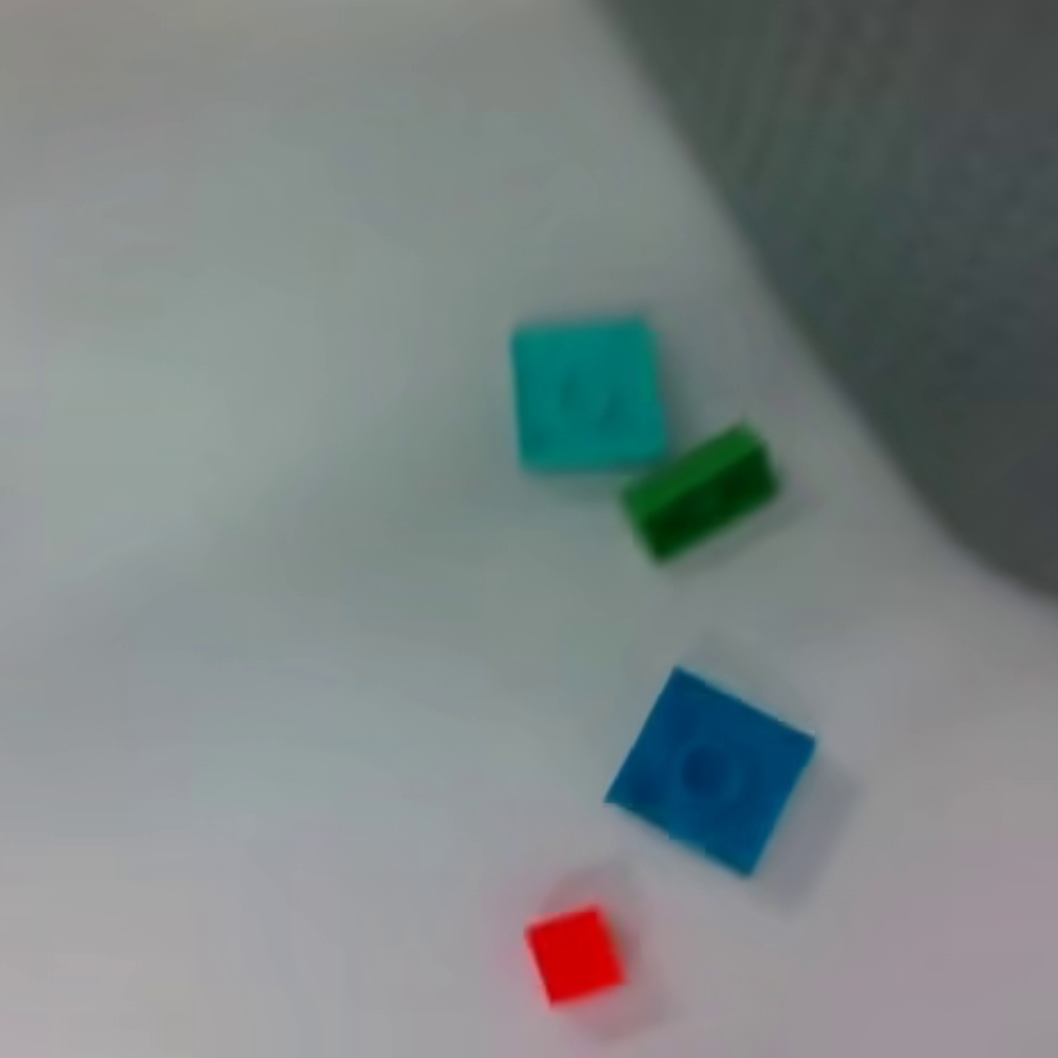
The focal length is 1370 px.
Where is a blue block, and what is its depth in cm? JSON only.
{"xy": [713, 770], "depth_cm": 28.1}
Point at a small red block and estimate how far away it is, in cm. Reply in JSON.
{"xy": [574, 959], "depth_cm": 27.7}
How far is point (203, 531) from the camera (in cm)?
31.7
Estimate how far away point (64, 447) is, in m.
0.328
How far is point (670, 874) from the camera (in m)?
0.284
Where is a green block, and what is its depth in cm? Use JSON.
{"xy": [701, 488], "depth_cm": 29.6}
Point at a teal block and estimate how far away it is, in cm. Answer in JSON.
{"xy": [588, 392], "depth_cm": 30.7}
